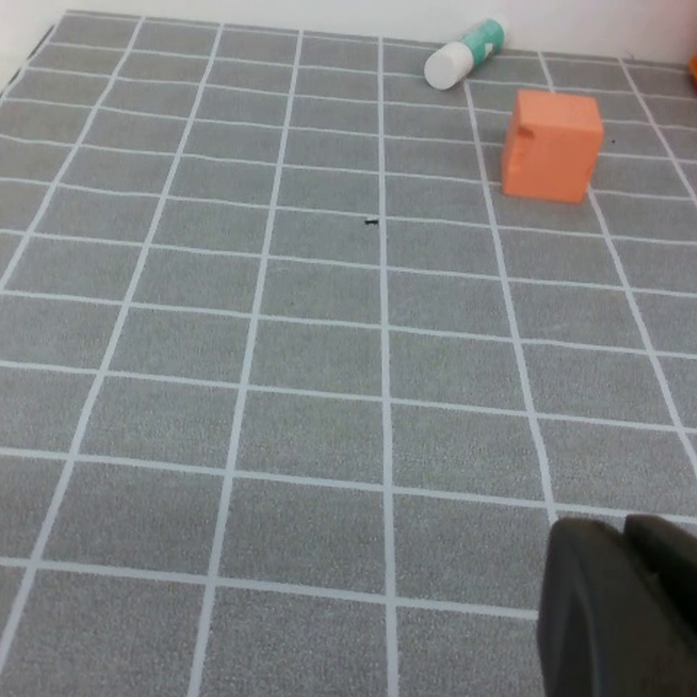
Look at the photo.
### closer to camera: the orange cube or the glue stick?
The orange cube is in front.

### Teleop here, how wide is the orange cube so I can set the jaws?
Something like 4.0 cm.

